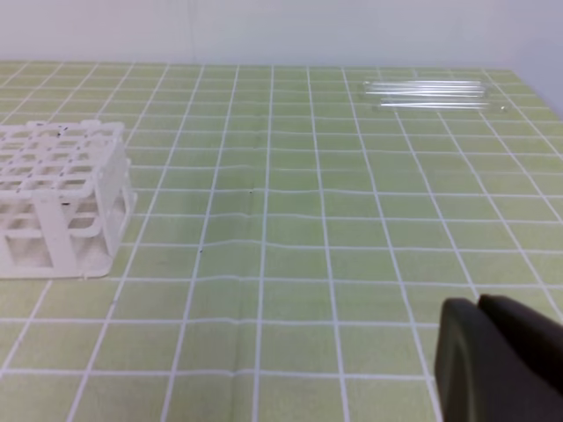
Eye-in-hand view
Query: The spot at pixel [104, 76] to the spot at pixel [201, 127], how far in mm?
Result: 209 millimeters
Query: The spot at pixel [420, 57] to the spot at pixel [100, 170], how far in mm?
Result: 537 millimeters
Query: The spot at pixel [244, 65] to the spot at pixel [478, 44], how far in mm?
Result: 315 millimeters
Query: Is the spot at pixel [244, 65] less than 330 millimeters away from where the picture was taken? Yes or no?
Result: no
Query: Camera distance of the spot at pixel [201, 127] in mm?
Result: 568 millimeters
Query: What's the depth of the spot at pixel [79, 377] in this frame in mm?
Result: 291 millimeters
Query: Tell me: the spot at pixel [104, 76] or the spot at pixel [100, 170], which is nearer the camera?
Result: the spot at pixel [100, 170]
